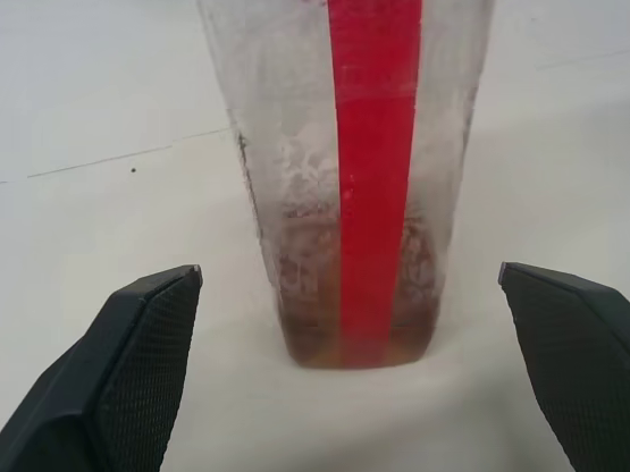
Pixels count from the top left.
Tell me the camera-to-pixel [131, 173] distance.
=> 18.8 cm
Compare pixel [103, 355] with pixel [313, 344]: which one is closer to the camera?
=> pixel [103, 355]
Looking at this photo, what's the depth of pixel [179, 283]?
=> 8.8 cm
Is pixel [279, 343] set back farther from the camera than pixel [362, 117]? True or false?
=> true
